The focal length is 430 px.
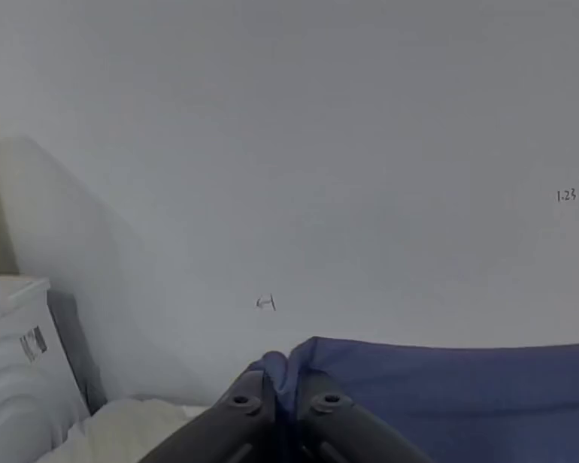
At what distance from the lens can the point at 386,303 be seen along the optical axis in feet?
2.89

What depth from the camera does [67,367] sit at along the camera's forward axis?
1.07m

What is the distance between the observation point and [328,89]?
2.590ft

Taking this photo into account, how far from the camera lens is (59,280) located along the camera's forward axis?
46.81 inches

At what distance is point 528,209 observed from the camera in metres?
0.74

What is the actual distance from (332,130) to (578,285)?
59.7cm

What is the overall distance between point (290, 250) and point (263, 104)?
312 millimetres

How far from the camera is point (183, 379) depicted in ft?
3.70

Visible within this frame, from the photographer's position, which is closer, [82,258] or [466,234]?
[466,234]

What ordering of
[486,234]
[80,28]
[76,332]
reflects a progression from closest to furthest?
[486,234] < [80,28] < [76,332]

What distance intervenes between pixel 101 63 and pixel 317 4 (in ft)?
1.81

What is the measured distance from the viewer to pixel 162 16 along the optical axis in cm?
84.4

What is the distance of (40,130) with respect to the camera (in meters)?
1.05

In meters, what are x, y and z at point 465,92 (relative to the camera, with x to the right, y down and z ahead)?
(0.324, -0.249, 0.715)

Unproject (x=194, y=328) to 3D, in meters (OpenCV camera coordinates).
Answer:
(-0.240, 0.249, 1.061)

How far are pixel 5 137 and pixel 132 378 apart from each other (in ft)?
2.74

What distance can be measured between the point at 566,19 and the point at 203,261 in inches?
36.34

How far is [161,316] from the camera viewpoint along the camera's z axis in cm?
108.7

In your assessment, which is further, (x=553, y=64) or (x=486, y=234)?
(x=486, y=234)

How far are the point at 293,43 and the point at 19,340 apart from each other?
96.1cm

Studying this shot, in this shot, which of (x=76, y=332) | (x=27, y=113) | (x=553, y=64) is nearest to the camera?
(x=553, y=64)

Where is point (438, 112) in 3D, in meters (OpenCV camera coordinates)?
(0.278, -0.216, 0.741)

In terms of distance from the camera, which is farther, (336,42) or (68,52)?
(68,52)
